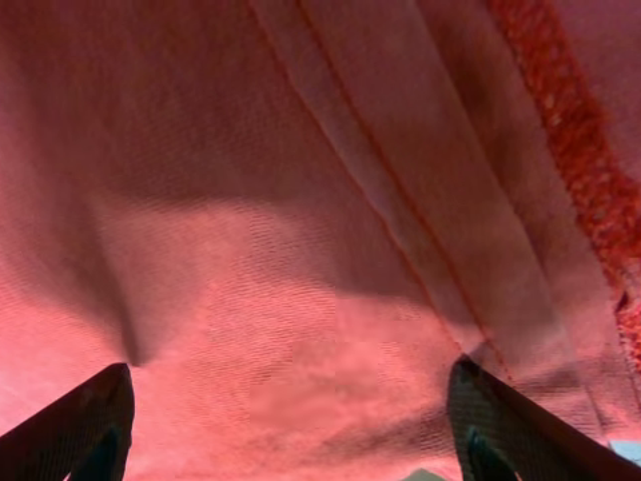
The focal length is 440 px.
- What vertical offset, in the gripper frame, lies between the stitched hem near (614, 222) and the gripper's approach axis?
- 44 mm up
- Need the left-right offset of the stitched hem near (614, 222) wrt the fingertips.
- 54 mm right
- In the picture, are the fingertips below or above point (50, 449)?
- above
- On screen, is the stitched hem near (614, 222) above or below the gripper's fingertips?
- above
